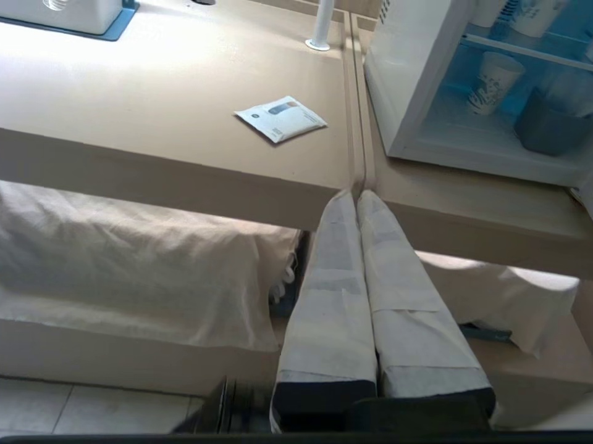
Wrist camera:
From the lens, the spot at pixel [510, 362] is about 1011 millimeters away.
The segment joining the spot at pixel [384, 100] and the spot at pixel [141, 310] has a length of 696 millimeters.
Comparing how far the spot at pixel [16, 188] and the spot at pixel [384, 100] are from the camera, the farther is the spot at pixel [16, 188].
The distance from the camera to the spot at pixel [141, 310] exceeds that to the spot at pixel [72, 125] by 365 millimeters.
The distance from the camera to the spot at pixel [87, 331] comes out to 913 millimeters.
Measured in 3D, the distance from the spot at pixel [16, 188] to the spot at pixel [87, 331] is 339 millimeters.
